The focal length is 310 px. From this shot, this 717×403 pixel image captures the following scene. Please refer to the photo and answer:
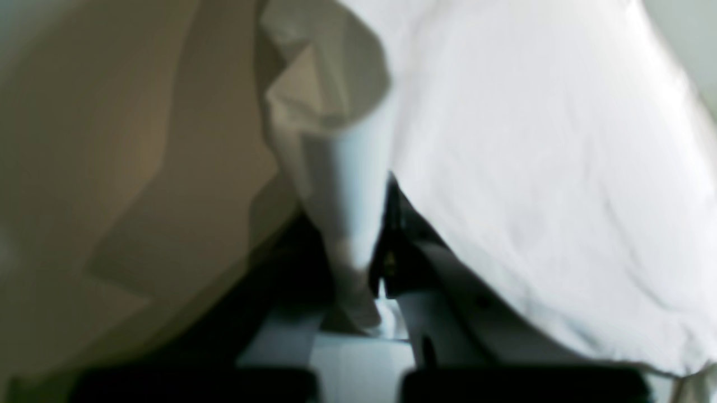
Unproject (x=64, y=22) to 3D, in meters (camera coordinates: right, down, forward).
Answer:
(-0.079, -0.048, 0.078)

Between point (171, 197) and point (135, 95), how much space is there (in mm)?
29

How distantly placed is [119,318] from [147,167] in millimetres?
39

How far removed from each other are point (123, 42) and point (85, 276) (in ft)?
0.208

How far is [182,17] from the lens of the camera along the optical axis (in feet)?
0.308

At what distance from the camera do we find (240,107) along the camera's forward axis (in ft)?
0.315

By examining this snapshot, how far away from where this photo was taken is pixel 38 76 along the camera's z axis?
0.073 m

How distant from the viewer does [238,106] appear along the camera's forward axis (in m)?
0.096

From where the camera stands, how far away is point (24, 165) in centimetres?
7.0

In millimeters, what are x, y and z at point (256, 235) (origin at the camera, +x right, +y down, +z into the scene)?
(-32, 9, 92)

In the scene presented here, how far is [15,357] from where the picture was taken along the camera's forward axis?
0.065 metres

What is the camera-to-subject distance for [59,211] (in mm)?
72

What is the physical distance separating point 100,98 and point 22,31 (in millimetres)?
23

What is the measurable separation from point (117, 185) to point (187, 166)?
1.7 cm

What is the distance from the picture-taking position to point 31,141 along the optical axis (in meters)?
0.071

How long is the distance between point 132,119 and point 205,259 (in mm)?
43

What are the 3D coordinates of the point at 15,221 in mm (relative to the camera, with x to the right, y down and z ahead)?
(-80, 4, 68)

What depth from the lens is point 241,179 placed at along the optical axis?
0.093 metres
